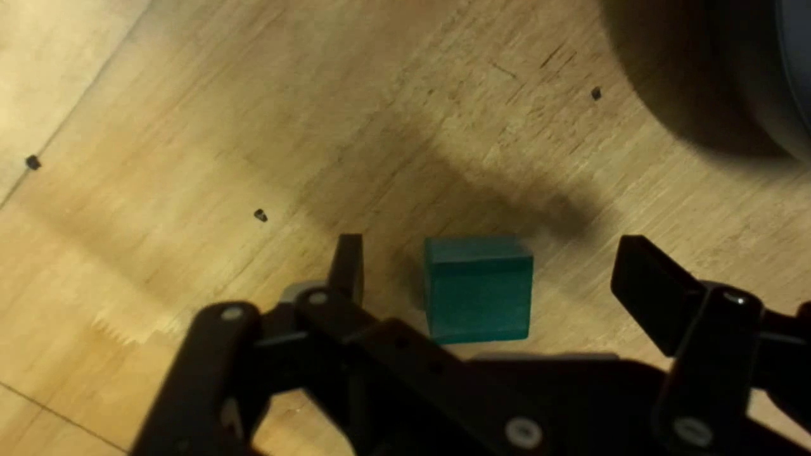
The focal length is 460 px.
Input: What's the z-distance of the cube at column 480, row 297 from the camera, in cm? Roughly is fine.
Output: 17 centimetres.
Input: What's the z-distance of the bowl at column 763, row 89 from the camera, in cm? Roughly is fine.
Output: 15 centimetres.
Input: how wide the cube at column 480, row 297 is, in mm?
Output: 40 millimetres.
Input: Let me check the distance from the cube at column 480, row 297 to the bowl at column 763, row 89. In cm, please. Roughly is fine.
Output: 11 centimetres.
